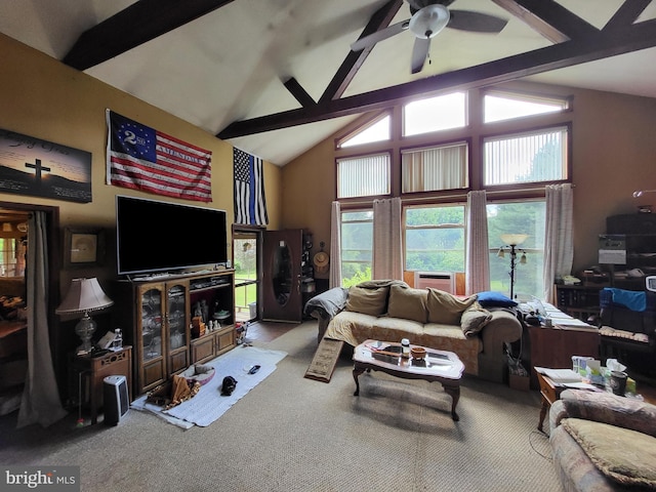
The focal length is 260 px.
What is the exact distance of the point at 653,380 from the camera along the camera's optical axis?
9.32ft

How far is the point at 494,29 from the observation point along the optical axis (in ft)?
7.88

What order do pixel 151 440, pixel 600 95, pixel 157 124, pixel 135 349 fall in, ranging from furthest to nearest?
pixel 600 95
pixel 157 124
pixel 135 349
pixel 151 440

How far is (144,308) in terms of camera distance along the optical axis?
9.07 ft

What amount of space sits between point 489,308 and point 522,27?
11.6 ft

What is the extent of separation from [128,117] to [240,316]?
12.1ft

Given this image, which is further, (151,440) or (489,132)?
(489,132)

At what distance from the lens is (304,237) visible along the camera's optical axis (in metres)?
5.66

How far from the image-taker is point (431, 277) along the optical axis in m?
4.85

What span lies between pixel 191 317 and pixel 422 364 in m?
2.89

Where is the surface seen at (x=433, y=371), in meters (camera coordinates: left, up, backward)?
(-0.94, -1.13, -2.32)

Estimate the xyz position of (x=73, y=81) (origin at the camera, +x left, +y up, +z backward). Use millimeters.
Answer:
(2472, 1597, -2512)

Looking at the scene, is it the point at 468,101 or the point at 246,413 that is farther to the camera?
the point at 468,101

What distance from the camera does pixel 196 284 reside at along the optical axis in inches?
131

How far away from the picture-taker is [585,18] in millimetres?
2939

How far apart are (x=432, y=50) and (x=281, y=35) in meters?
2.55

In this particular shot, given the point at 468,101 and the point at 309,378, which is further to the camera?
the point at 468,101

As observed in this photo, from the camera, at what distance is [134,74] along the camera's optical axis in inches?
109

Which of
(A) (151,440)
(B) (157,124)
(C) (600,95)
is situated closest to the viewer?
(A) (151,440)

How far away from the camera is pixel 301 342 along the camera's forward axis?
4.09 meters

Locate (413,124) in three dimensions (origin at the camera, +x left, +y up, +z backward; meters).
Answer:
(-1.66, 2.35, -5.02)

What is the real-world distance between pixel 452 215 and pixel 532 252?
1.38 meters

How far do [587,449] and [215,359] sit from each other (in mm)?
3616
